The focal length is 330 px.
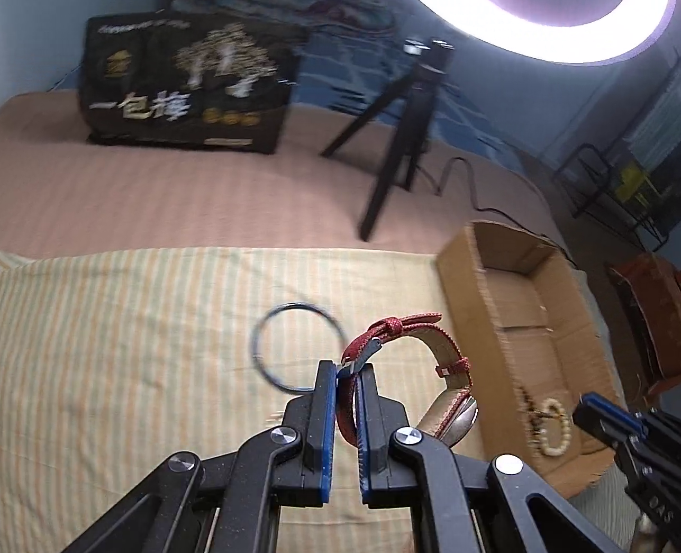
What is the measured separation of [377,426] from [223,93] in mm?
313

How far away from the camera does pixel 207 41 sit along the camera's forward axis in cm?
22.4

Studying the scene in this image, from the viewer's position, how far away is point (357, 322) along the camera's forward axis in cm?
25.7

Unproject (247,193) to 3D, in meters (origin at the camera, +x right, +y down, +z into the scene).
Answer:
(-0.089, -0.080, 0.299)

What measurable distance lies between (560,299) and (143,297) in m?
0.422

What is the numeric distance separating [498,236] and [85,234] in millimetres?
391

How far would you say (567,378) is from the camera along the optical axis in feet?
0.970

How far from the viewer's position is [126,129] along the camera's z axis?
0.265m

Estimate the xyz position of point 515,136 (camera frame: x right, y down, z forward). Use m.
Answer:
(1.064, -0.867, 1.656)

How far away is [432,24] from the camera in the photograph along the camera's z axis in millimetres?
1111

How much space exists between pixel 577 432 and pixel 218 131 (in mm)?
506

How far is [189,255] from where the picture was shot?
0.237 m

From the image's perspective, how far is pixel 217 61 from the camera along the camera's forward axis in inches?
9.54

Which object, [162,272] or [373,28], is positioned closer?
[162,272]

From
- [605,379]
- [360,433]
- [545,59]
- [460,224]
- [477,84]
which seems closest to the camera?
[360,433]

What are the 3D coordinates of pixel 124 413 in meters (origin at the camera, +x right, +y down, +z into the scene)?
(-0.138, 0.085, 0.160)

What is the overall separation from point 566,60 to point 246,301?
1.094 ft

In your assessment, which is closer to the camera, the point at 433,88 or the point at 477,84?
the point at 433,88

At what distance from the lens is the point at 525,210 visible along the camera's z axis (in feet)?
1.619

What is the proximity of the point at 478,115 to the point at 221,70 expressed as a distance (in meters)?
0.757

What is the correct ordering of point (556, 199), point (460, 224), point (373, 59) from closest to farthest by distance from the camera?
point (460, 224) → point (373, 59) → point (556, 199)

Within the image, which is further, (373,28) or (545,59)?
(373,28)

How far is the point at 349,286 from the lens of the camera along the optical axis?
0.274 m
